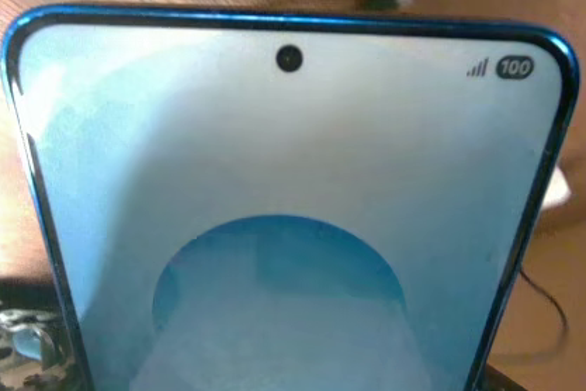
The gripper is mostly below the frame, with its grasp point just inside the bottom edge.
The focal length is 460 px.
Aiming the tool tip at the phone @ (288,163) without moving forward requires 0.1cm right and 5.1cm up.
